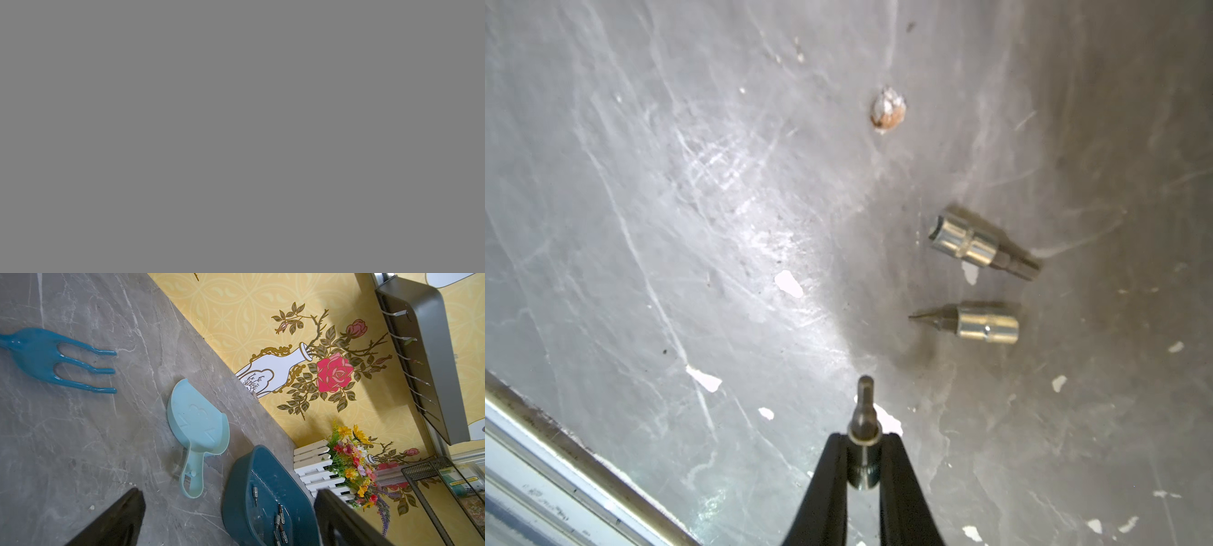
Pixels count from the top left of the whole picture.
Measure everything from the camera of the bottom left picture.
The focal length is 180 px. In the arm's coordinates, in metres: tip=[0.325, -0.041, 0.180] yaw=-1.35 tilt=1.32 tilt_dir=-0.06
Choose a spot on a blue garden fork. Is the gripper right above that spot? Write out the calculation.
Blue garden fork: pixel (39, 356)
Going straight down, the gripper lands at: (100, 532)
Gap right in the picture ≈ -0.129 m
Gap up in the picture ≈ 0.139 m
Picture right, in the arm's axes = (cos(yaw), sin(yaw)) = (cos(-1.35), sin(-1.35)) = (0.219, -0.976)
Picture up, in the arm's axes = (-sin(yaw), cos(yaw)) = (0.976, 0.219)
Move = gap right * picture right + gap up * picture up = -0.129 * (0.219, -0.976) + 0.139 * (0.976, 0.219) = (0.107, 0.156) m
Goal = tip + move = (0.325, -0.041) + (0.107, 0.156) = (0.432, 0.115) m
Length of the move = sqrt(0.107^2 + 0.156^2) = 0.189 m
Lined up (within 0.02 m)? 0.189 >= 0.02, so no
